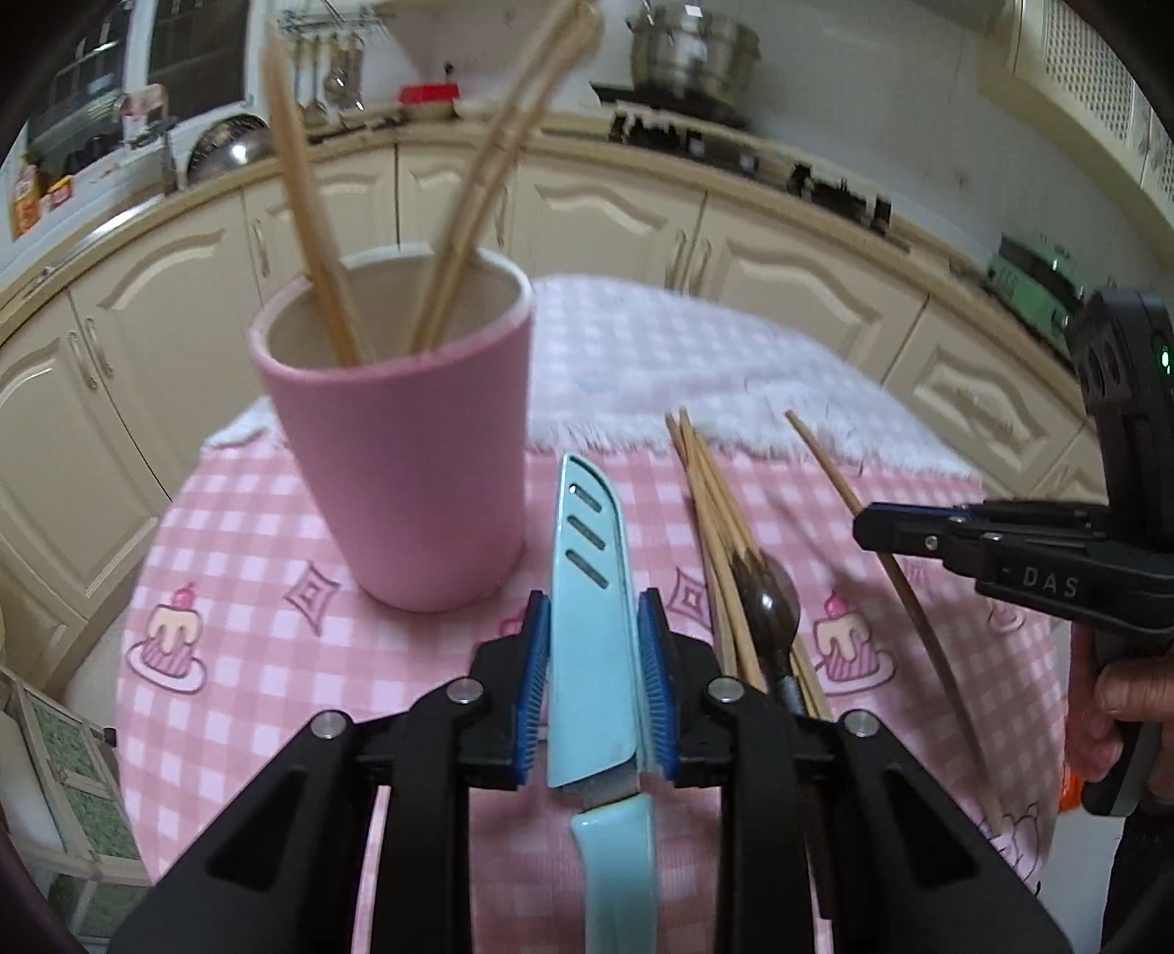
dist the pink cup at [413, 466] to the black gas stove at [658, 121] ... 95.0 centimeters.
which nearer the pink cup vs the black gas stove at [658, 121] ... The pink cup.
